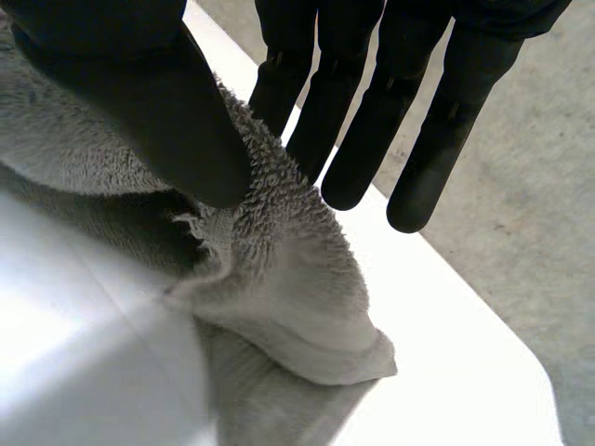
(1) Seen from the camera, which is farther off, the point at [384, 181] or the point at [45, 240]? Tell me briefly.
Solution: The point at [384, 181], it's more distant.
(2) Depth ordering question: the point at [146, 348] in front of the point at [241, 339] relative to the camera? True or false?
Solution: True
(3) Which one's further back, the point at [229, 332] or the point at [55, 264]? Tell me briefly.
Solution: It would be the point at [229, 332].
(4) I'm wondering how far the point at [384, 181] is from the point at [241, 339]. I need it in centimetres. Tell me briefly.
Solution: Roughly 48.5 centimeters in a straight line.
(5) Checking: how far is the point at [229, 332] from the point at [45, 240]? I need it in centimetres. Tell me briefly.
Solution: I get 13.8 centimeters.
